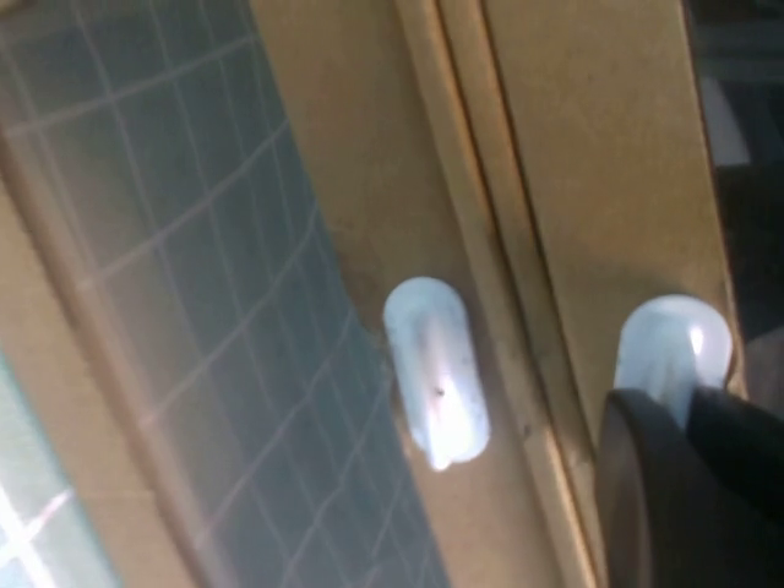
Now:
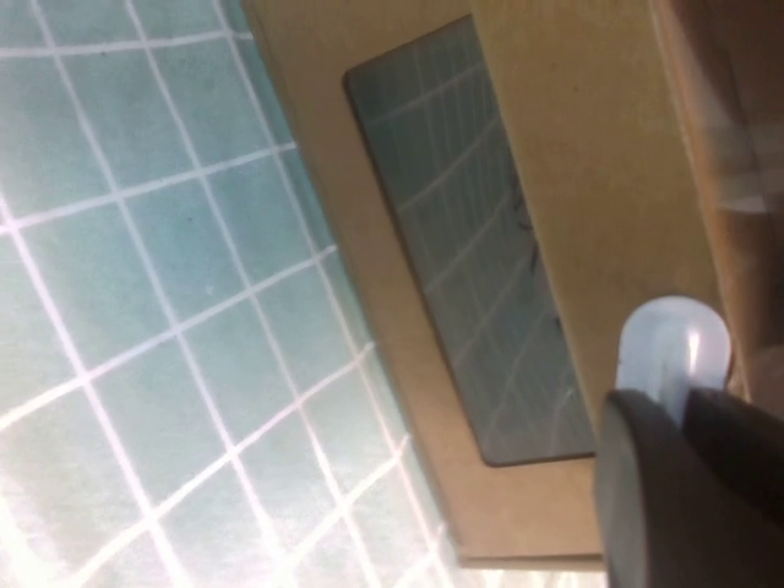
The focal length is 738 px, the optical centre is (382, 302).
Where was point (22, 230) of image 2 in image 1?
out of view
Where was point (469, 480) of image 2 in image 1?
out of view
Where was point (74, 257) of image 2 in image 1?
out of view
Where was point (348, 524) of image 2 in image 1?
out of view
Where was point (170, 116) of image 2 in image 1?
out of view
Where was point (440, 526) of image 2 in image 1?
out of view
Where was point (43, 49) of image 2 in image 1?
out of view
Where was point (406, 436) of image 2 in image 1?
out of view
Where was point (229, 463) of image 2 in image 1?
out of view
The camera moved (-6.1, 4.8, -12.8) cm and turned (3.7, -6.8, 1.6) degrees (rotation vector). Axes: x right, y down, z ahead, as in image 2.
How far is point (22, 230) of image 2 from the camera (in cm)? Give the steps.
In image 1: out of view, so can't triangulate
Depth ≈ 22.2 cm
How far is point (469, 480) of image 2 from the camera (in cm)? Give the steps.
In image 1: out of view, so can't triangulate
Depth ≈ 34.5 cm
